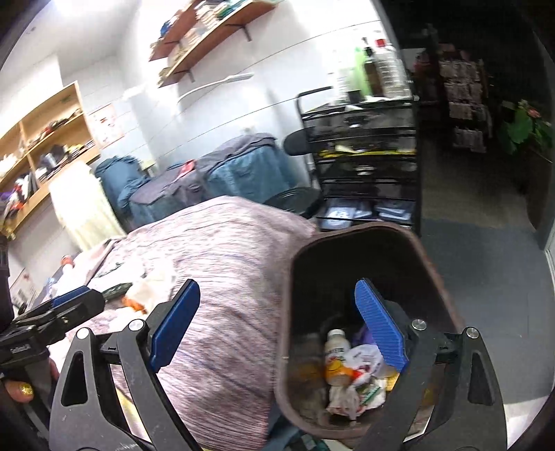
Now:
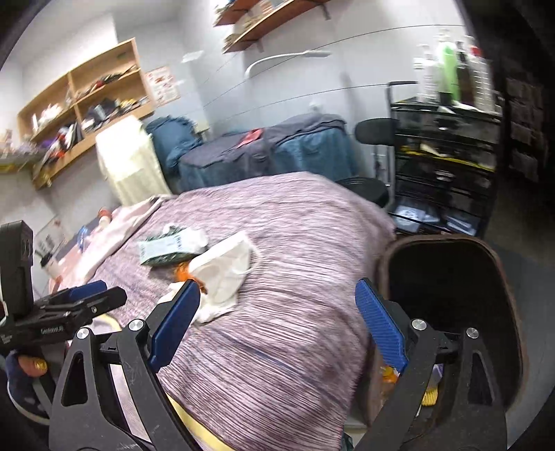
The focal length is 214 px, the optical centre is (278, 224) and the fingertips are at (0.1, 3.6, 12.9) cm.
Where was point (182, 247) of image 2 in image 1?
[124, 279]
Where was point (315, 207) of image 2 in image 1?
[221, 227]
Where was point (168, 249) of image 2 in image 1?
[113, 282]
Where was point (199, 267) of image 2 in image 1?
[137, 293]
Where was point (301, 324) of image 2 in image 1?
[200, 322]
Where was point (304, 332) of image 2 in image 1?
[202, 328]
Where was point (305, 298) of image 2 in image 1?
[204, 302]
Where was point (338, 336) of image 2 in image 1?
[236, 331]
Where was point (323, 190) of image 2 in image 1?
[232, 210]
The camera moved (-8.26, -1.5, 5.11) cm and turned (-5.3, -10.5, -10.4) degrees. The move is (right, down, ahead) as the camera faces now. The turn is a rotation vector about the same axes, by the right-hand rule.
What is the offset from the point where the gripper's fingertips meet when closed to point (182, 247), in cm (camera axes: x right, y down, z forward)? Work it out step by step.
Match in image 1: (124, 279)
Lens distortion: too large to triangulate
Depth by eye ≈ 31.8 cm
Right of the camera ≈ -15.4 cm
Down from the camera ≈ 3.7 cm
From the fingertips = (right, down, depth) - fingertips = (-15.4, 3.7, 31.8) - (0.1, 3.6, 12.9) = (-15.5, 0.1, 18.9) cm
Between the fingers? no
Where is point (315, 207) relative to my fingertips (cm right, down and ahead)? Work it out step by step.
Match in image 1: (221, 227)
Lens distortion: small
Without the rotation = (221, 227) rotated by (5.3, 10.5, 10.4) degrees = (263, 201)
Parallax in x = 263 - 315 = -52 px
Pixels from centre = 263 - 278 = -15 px
Depth = (focal length · move right - pixels from centre · move ahead) / parallax = (214 · (-8.26) - (-15) · 5.11) / (-52) = (-1767.64 - (-76.65)) / (-52) = -1690.99 / (-52) = 32.5 cm
Right of the camera = (x - centre x) · depth / focal length = (315 - 278) · 32.5 / 214 = 5.6 cm
Down from the camera = (y - centre y) · depth / focal length = (207 - 224) · 32.5 / 214 = -2.6 cm
From the fingertips = (right, down, depth) - fingertips = (5.6, -2.6, 32.5) - (0.1, 3.6, 12.9) = (5.5, -6.2, 19.6) cm
Between the fingers? no
